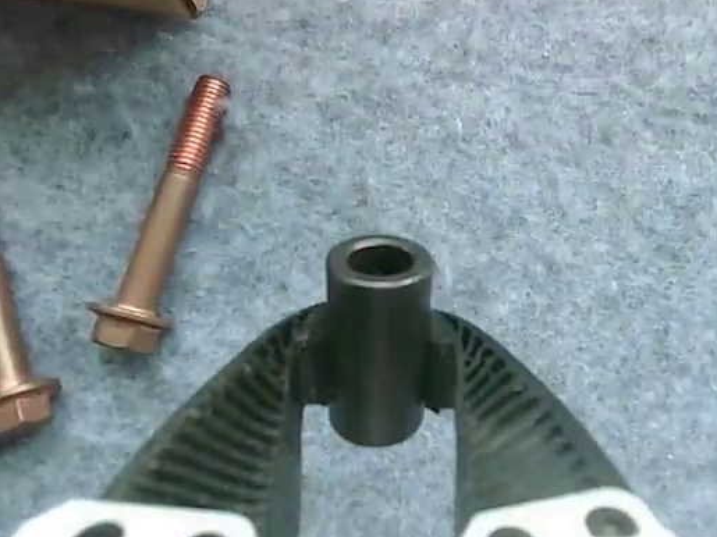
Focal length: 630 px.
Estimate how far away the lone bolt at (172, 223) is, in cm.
16.3
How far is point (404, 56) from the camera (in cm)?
18.5
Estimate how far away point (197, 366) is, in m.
0.16
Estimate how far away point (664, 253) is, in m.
0.18
